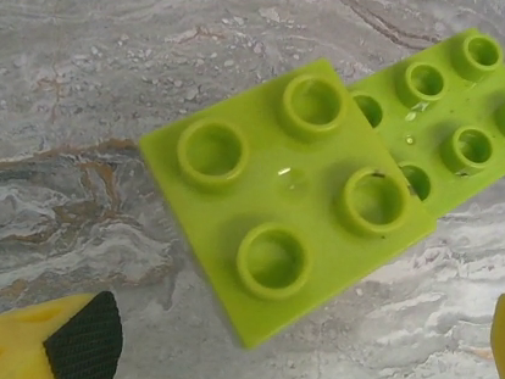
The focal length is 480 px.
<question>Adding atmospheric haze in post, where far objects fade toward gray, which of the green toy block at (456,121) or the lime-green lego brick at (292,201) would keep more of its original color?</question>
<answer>the lime-green lego brick</answer>
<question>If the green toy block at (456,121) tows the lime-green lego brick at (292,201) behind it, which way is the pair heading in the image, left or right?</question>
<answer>right</answer>
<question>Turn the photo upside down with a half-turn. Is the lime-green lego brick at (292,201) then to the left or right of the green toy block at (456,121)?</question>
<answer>right</answer>
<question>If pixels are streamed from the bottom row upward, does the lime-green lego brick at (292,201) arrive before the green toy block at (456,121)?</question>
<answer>yes</answer>
